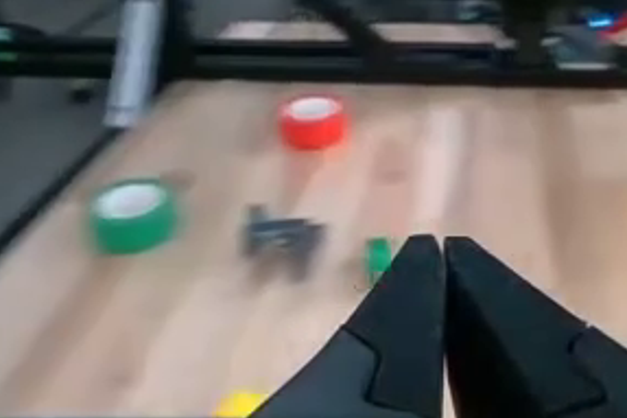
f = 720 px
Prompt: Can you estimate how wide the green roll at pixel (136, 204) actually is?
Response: around 5.4 cm

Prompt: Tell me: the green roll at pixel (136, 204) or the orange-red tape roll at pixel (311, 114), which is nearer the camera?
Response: the green roll

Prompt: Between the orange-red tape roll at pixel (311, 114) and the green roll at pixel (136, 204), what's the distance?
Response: around 17.5 cm

